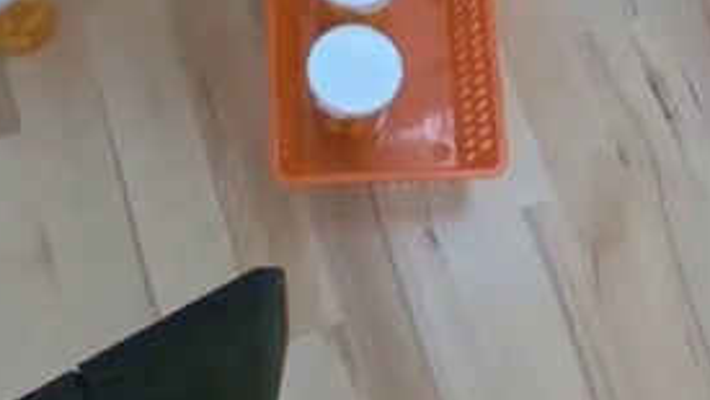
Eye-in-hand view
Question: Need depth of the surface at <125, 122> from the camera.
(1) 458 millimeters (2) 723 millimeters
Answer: (1)

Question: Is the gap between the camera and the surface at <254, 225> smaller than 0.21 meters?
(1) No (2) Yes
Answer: (1)

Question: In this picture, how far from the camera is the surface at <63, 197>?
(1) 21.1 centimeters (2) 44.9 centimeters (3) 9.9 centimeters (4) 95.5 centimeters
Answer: (2)

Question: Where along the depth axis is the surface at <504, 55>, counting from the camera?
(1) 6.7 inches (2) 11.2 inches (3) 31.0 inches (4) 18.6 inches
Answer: (4)

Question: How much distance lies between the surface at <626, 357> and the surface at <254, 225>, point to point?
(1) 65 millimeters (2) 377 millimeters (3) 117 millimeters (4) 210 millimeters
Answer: (4)

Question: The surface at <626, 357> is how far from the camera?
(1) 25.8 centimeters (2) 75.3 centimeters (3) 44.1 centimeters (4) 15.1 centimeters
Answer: (3)

